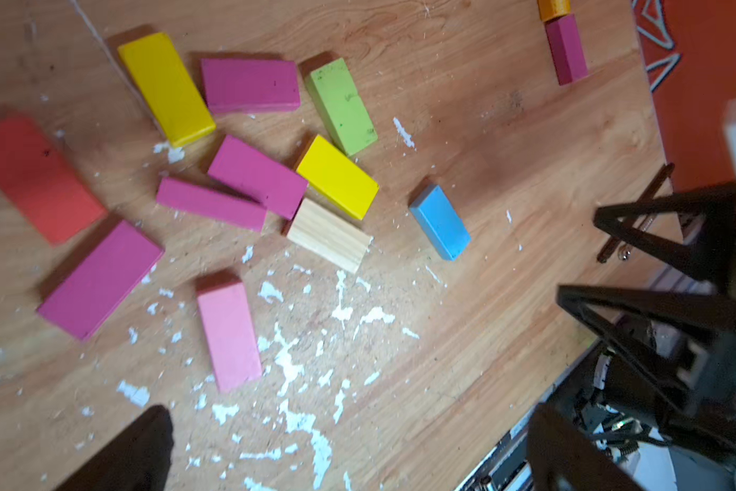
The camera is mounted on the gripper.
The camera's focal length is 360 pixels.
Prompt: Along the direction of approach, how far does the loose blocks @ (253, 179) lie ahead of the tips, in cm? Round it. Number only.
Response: 15

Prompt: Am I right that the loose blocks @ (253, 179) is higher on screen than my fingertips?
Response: yes

